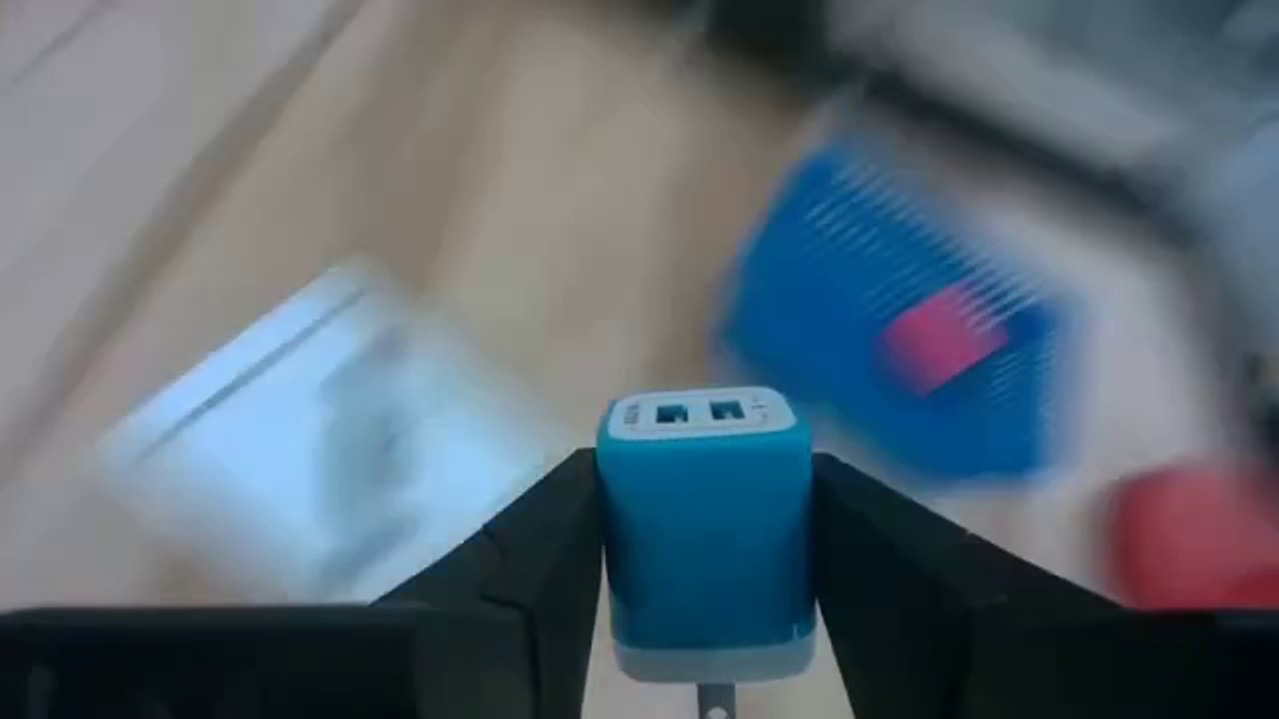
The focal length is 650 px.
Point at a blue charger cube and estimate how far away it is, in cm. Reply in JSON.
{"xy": [704, 450], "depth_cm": 9.1}
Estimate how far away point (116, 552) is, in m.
0.191
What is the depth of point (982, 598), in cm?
6.0
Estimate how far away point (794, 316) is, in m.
0.259
